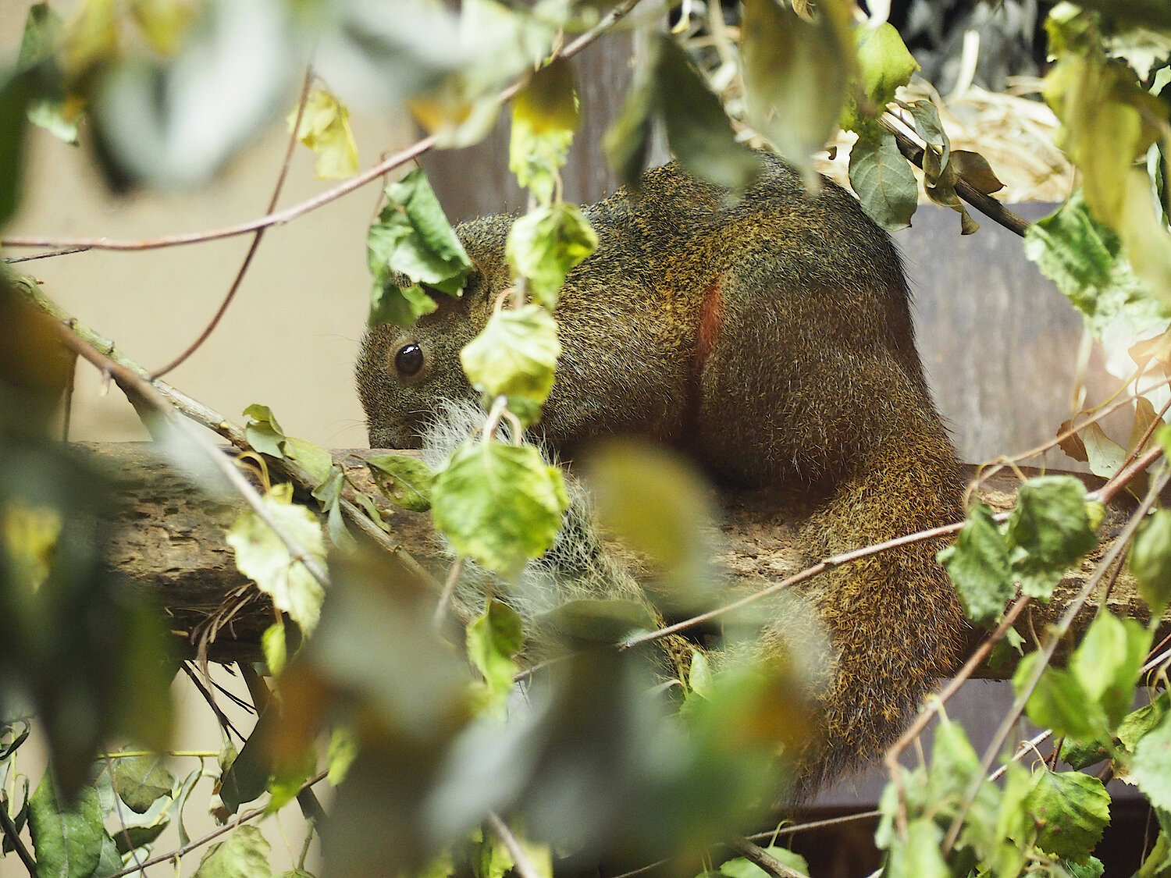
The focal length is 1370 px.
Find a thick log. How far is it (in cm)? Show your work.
Position in the image: (208, 574)
Opposite edges: (110, 541), (1126, 574)
Apparent size = √((1126 − 110)² + (574 − 541)²) = 1017 px
True size ≈ 38.3 cm
Depth = focal length × true size / apparent size = 1370 × 38.3 / 1017 = 51.6 cm
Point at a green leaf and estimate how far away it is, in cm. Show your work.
Position in the image: (698, 122)
Opposite edges: (657, 39), (738, 191)
Apparent size = √((738 − 657)² + (191 − 39)²) = 172 px
True size ≈ 4.2 cm
Depth = focal length × true size / apparent size = 1370 × 4.2 / 172 = 33.5 cm
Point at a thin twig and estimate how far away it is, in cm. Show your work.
Position in the image: (795, 580)
Opposite edges: (620, 648), (962, 521)
Apparent size = √((962 − 620)² + (648 − 521)²) = 365 px
True size ≈ 11.5 cm
Depth = focal length × true size / apparent size = 1370 × 11.5 / 365 = 43.2 cm
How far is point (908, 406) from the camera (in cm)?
62.7
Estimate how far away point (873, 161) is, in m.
0.52
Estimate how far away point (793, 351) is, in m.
0.62
